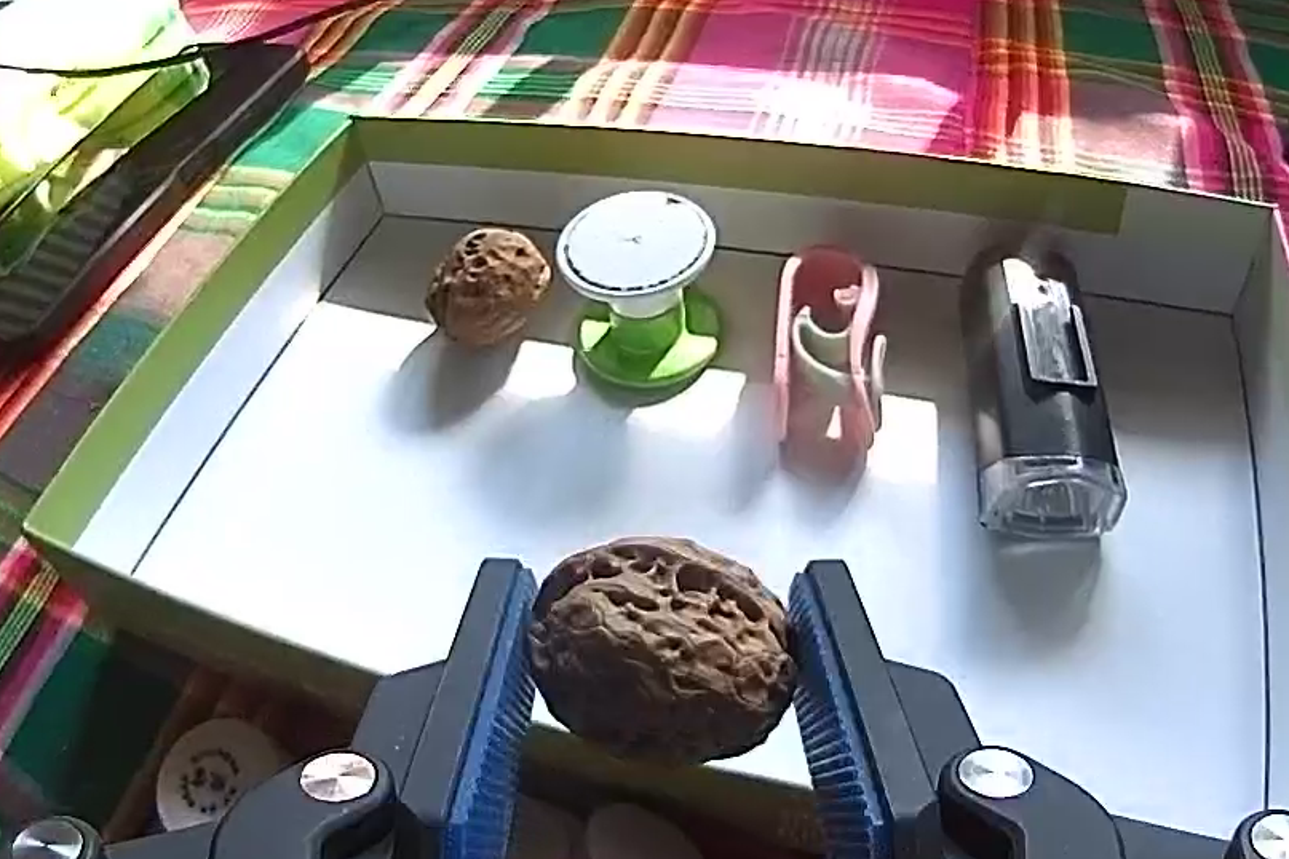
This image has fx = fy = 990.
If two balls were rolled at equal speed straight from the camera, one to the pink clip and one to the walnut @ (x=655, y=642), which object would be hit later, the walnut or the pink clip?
The pink clip
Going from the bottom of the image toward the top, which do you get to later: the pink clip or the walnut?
The pink clip
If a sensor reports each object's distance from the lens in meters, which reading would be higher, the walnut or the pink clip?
The pink clip
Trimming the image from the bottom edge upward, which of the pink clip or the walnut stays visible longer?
The pink clip
